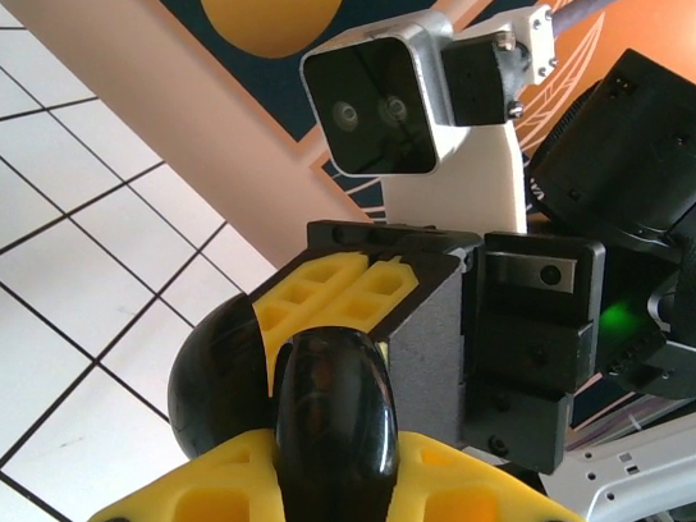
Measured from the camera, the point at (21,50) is 20.2 inches away.
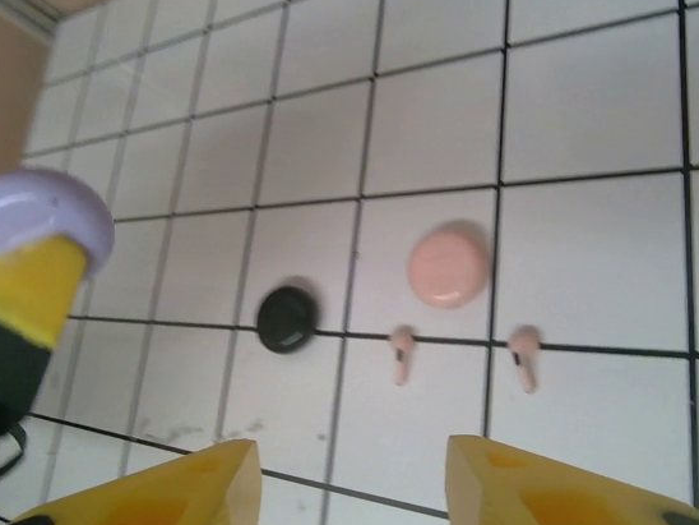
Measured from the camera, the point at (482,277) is 11.8 inches away.
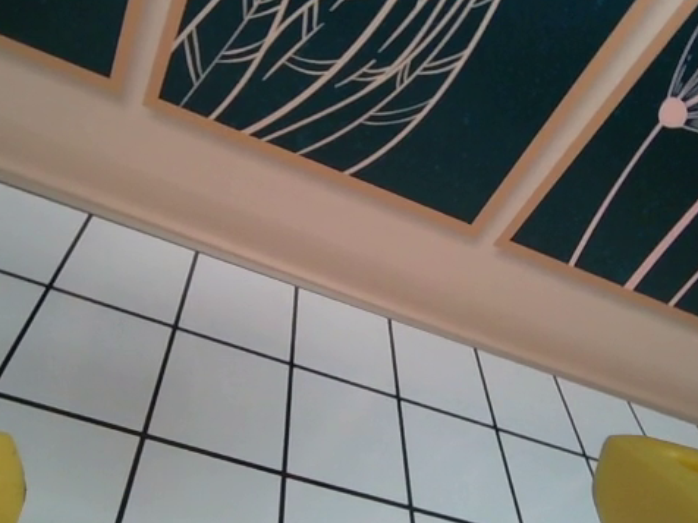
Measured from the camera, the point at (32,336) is 15.2 inches away.
